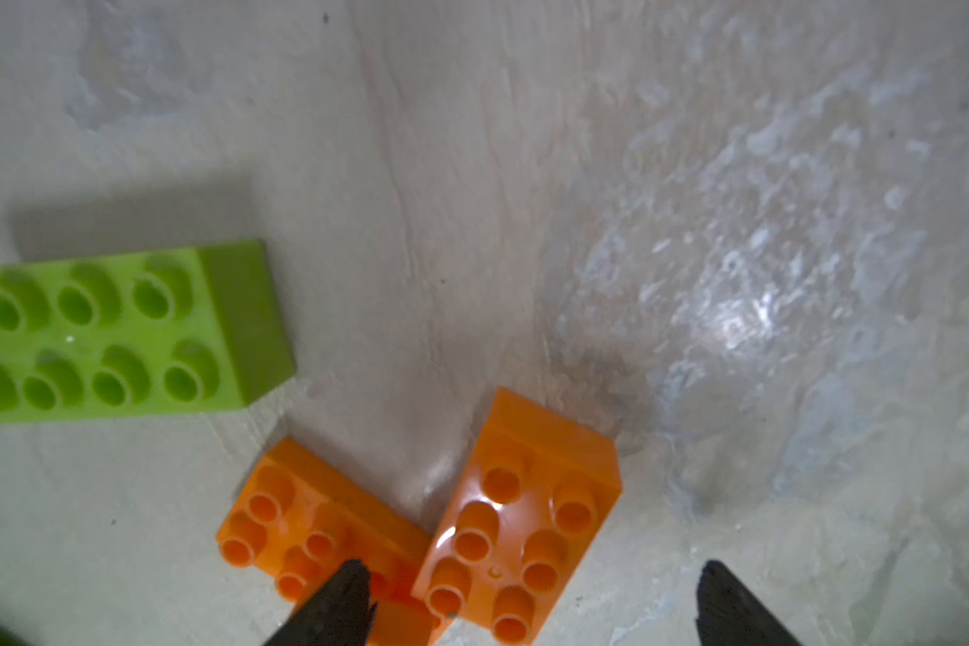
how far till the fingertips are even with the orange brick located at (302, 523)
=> 2 cm
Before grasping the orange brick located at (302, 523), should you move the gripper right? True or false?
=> false
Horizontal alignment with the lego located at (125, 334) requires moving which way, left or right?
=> left
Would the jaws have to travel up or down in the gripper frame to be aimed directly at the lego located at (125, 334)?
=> up
